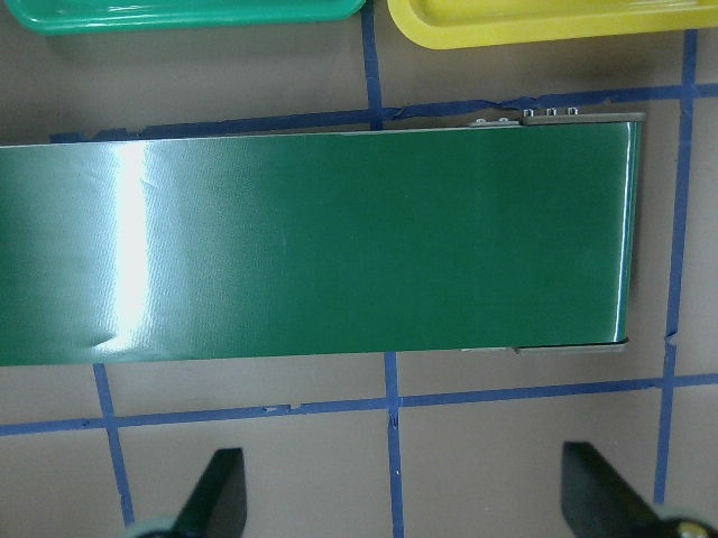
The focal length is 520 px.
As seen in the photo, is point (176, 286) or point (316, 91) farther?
point (316, 91)

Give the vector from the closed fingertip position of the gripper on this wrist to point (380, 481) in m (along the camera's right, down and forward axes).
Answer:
(0.006, 0.132, 0.306)

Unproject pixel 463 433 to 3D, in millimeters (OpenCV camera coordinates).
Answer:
(89, 143, 455)

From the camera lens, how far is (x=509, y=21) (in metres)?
0.35

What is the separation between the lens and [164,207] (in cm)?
33.7

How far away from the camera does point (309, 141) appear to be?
0.33 m

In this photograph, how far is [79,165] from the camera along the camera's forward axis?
0.33 meters

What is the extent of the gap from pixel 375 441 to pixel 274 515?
0.12m

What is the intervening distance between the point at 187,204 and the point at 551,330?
25.6cm

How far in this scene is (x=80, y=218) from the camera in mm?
338

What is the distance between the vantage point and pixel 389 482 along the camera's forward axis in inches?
18.33

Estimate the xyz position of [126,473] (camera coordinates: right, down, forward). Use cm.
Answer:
(-20.9, 18.2, 46.2)

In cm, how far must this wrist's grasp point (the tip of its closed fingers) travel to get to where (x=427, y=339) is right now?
20.0

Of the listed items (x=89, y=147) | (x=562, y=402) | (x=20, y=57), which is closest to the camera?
(x=89, y=147)

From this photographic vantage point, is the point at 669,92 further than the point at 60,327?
Yes

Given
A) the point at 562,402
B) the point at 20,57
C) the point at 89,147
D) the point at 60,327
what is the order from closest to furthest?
1. the point at 89,147
2. the point at 60,327
3. the point at 20,57
4. the point at 562,402

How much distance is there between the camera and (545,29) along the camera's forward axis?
0.35 meters

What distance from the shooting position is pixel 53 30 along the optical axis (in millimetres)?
352

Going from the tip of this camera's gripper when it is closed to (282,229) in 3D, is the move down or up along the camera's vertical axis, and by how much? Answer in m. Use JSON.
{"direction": "up", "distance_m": 0.084}

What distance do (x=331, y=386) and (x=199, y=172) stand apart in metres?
0.21

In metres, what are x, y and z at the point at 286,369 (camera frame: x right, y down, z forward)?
(-0.063, 0.084, 0.439)

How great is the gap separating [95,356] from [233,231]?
0.432 ft

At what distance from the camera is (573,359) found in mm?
439

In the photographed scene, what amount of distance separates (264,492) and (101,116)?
342mm

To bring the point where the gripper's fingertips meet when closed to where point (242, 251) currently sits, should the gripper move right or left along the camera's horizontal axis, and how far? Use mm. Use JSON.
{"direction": "left", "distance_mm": 90}

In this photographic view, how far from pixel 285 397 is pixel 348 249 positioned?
0.554 feet

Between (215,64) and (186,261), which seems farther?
(215,64)
